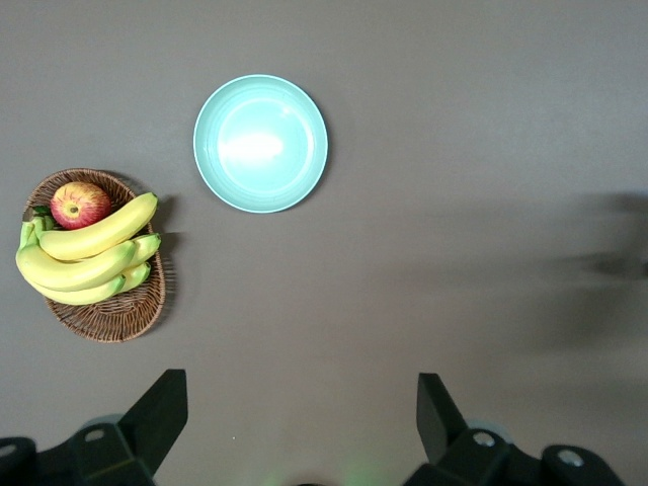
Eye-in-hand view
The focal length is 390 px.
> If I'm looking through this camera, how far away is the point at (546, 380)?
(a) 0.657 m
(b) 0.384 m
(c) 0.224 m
a
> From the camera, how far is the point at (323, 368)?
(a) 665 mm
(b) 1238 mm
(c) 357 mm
a
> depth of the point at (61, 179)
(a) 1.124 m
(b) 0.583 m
b
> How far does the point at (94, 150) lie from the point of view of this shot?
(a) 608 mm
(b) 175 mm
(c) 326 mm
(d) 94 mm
a
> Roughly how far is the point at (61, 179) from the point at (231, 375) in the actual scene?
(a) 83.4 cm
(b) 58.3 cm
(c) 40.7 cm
c
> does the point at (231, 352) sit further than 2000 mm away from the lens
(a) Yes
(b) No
b
